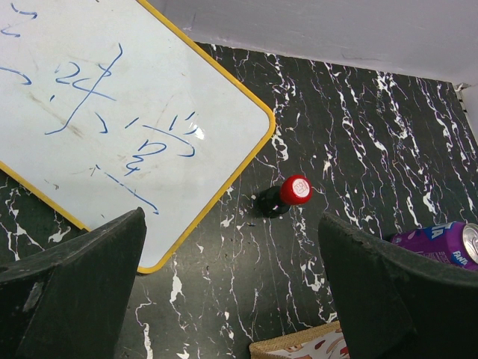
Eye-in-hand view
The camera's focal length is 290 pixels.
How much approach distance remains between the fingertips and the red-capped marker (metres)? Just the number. 0.128
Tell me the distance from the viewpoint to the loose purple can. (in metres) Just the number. 0.388
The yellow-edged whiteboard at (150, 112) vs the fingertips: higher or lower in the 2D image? Higher.
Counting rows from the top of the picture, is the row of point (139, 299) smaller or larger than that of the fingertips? Larger.
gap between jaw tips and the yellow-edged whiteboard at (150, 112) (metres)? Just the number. 0.172
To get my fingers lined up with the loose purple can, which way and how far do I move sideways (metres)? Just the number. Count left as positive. -0.274
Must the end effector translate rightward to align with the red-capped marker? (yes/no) Yes.
